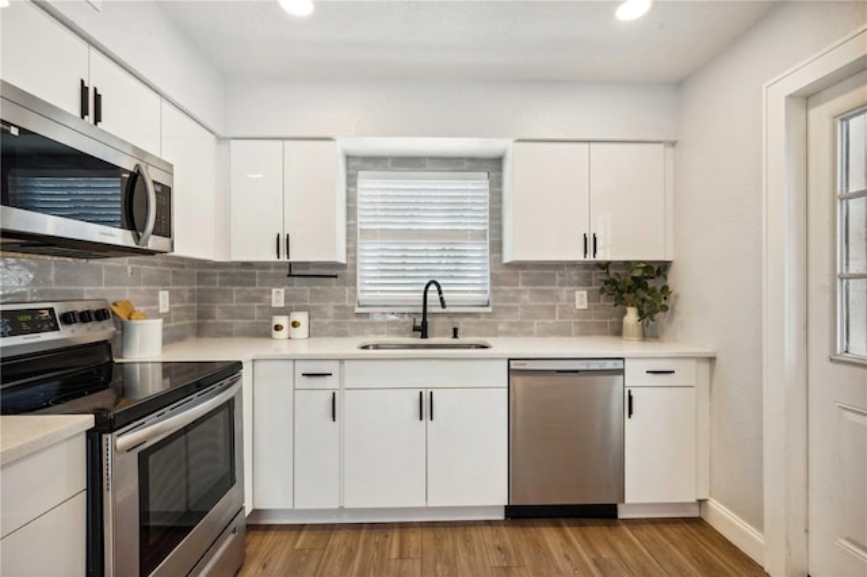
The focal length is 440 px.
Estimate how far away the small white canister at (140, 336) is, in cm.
203.9
